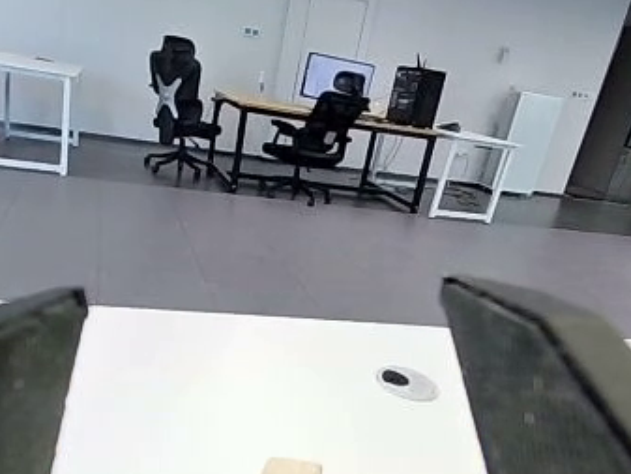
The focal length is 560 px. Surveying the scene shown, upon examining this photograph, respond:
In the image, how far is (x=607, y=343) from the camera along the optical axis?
71mm

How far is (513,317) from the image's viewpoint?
78mm

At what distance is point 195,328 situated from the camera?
22.41 inches

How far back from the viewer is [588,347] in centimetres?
7.0

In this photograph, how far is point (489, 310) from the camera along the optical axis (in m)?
0.085

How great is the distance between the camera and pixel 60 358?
0.085 meters

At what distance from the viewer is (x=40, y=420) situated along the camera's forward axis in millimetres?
77
